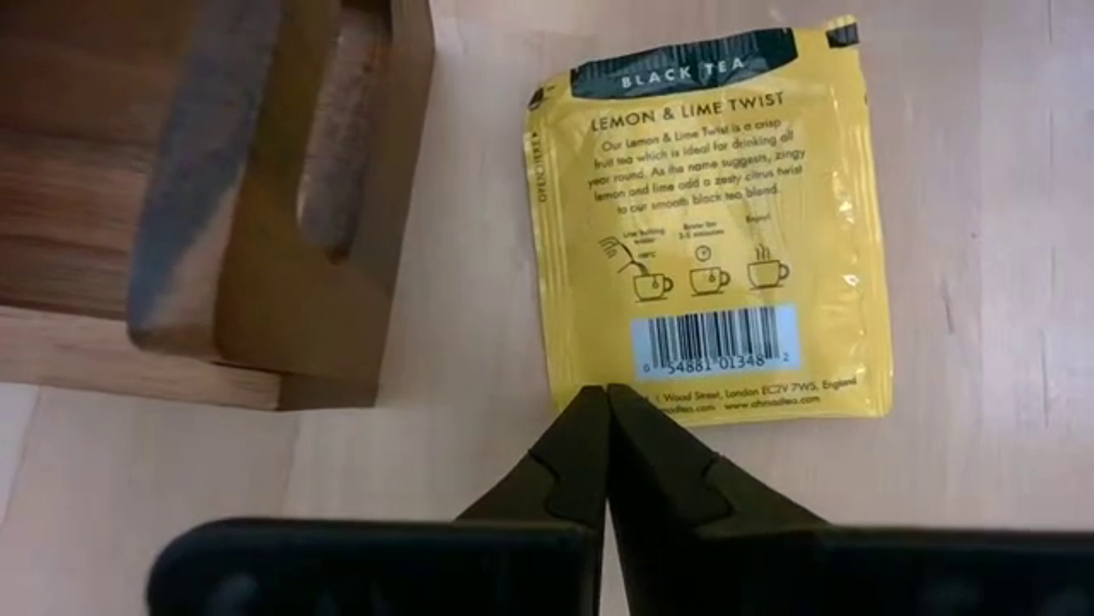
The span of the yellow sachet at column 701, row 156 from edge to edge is 0.06 m.
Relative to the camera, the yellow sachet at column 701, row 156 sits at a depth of 0.10 m.
